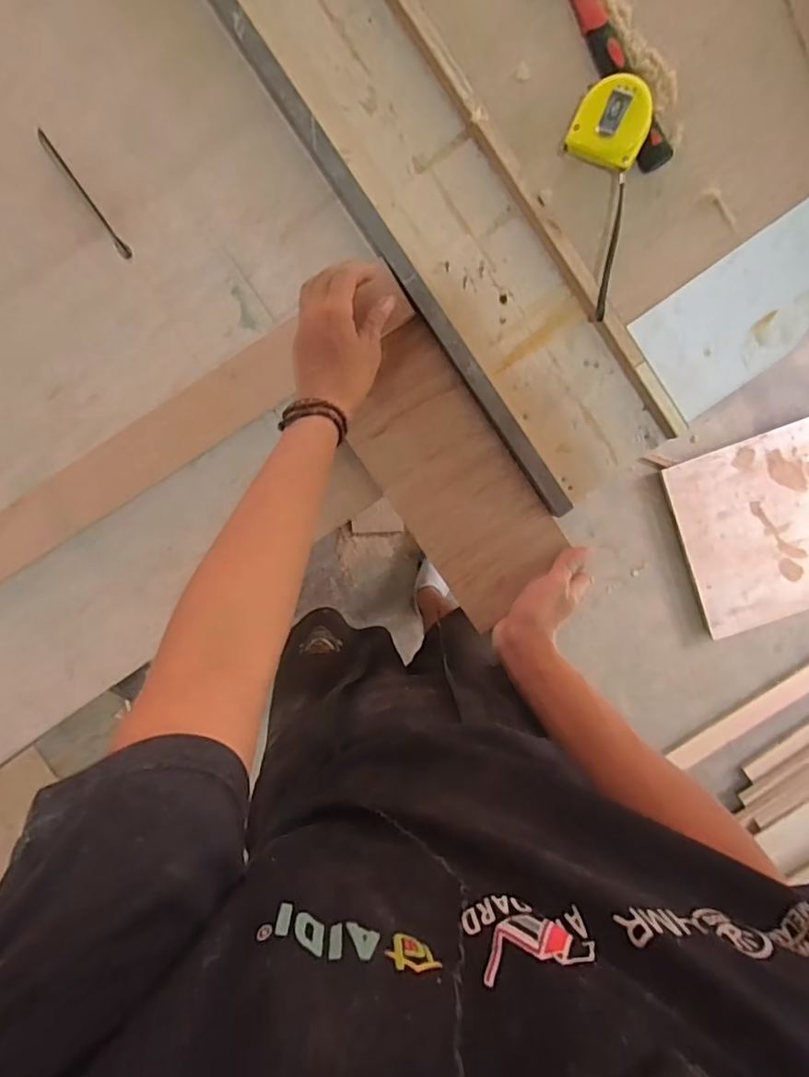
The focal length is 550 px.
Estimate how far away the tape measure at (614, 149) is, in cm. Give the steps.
Edge pixels: (649, 88), (593, 316)
Physical size ≈ 22.8 cm
Size in pixels = sqrt((649 - 593)^2 + (316 - 88)^2) = 235 px
Depth = focal length * physical size / size in pixels = 550 * 22.8 / 235 = 53.4 cm
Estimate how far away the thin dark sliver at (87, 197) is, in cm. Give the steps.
Edge pixels: (38, 129), (131, 260)
Physical size ≈ 16.3 cm
Size in pixels = sqrt((131 - 38)^2 + (260 - 129)^2) = 161 px
Depth = focal length * physical size / size in pixels = 550 * 16.3 / 161 = 55.7 cm
